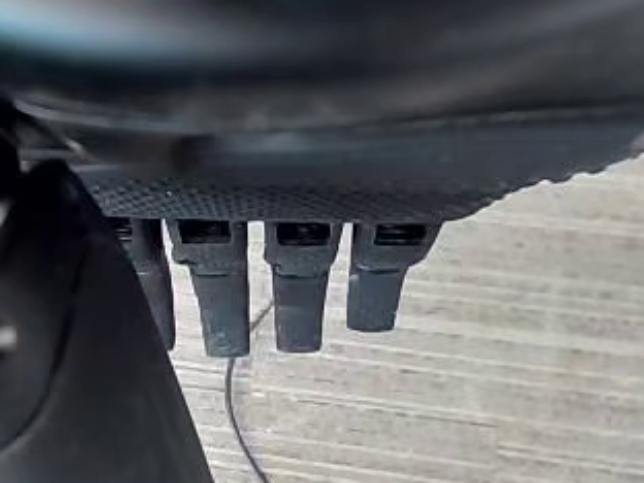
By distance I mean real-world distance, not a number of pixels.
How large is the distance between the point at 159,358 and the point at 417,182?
4.0 cm

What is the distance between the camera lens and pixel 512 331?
0.601 m

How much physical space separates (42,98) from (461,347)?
58.2 centimetres

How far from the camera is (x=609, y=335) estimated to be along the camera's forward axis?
59.6 cm

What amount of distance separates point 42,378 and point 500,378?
0.592 meters

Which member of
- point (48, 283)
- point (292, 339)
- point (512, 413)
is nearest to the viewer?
point (48, 283)

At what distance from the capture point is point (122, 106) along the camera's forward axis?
0.064m

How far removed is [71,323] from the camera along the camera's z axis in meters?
0.063

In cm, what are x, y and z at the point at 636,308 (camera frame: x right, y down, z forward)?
(28.9, 6.3, 59.4)

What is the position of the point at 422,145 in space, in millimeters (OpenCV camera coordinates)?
(11, -11, 73)

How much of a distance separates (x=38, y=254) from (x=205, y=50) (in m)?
0.026

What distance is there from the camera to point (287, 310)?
0.557ft

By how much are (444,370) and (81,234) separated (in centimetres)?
57.5

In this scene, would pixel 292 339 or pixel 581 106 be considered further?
pixel 292 339

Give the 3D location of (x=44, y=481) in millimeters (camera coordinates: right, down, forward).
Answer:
(-27, 24, 58)

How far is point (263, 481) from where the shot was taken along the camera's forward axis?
619mm

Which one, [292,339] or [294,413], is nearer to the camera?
[292,339]

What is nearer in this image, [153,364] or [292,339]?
[153,364]

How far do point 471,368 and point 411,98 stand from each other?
1.879 feet

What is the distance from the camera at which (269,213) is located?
0.290ft

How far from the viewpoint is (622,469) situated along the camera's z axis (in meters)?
0.589

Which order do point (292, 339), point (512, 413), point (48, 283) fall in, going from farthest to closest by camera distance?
point (512, 413), point (292, 339), point (48, 283)

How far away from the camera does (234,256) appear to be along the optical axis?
0.135 m
